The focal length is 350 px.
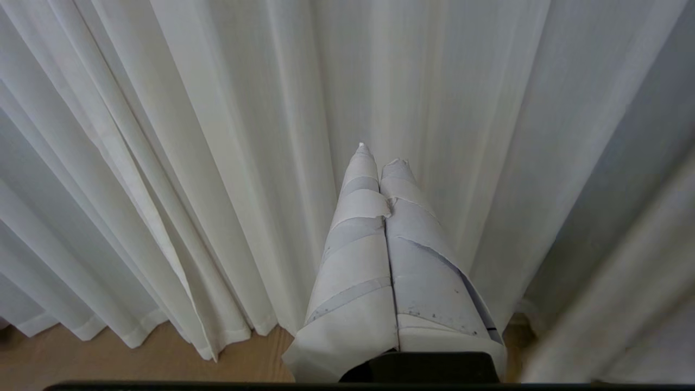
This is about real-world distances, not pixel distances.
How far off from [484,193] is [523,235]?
228mm

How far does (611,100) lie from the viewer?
0.583 m

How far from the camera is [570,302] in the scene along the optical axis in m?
1.028

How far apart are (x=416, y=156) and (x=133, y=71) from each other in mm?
515

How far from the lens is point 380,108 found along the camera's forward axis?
2.131 feet

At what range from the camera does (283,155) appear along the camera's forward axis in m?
0.720

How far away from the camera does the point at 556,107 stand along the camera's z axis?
2.067 feet

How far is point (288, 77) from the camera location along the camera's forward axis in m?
0.599

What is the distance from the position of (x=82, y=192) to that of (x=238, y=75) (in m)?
0.451

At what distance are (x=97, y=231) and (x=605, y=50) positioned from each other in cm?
116.9

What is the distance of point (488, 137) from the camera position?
0.638 m

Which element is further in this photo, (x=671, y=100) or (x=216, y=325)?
(x=216, y=325)

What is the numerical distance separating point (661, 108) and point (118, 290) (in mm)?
1446

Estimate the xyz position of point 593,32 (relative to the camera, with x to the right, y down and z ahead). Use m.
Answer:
(0.373, -0.258, 0.537)

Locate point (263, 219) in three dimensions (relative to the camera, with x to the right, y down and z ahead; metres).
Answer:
(-0.199, 0.042, 0.815)

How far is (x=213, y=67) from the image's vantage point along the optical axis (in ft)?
1.918

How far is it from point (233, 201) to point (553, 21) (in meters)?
0.703

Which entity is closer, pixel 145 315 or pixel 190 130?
pixel 190 130

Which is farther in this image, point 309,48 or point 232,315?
point 232,315

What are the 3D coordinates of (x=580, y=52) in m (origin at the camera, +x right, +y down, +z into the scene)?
(0.368, -0.237, 0.560)

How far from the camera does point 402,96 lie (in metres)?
0.605
